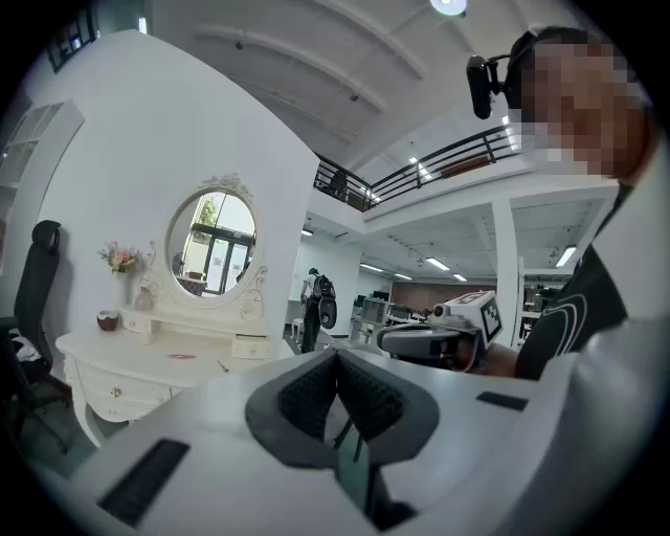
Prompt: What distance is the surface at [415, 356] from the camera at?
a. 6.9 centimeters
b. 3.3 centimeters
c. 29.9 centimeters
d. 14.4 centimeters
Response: d

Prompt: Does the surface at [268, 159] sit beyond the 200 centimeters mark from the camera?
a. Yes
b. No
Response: b

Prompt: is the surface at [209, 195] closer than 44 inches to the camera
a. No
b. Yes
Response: b

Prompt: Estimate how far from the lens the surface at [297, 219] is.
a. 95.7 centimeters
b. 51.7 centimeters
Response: a

